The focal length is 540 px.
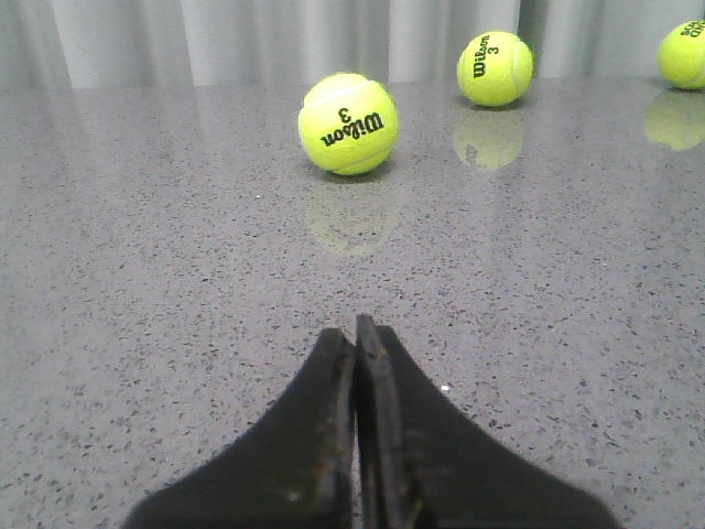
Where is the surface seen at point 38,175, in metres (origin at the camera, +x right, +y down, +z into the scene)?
(-0.231, -0.047, 0.399)

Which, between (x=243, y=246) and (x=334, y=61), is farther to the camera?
(x=334, y=61)

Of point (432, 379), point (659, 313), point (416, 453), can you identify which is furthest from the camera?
point (659, 313)

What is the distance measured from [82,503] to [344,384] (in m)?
0.115

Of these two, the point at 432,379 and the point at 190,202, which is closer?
the point at 432,379

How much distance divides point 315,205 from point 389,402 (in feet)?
0.849

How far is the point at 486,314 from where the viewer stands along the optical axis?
0.235 metres

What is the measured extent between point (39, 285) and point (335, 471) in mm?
251

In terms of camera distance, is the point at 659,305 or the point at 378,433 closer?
the point at 378,433

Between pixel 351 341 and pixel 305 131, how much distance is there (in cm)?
18.0

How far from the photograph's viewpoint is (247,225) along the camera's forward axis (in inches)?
12.50

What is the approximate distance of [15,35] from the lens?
62.0cm

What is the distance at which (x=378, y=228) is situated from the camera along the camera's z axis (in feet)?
1.015

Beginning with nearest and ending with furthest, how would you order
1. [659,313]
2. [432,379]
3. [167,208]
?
1. [432,379]
2. [659,313]
3. [167,208]

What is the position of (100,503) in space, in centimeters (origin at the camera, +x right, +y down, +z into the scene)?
(-7.5, 7.8, 16.2)

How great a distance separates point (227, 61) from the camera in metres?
0.627

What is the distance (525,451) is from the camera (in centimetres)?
17.3

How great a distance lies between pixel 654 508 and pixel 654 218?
0.196 metres

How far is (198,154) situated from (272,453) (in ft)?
1.272

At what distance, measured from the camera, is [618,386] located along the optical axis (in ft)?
0.645

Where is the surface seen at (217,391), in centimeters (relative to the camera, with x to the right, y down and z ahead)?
(-5.0, 5.6, 20.0)

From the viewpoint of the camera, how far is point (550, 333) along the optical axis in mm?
223

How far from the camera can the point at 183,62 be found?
2.051 feet
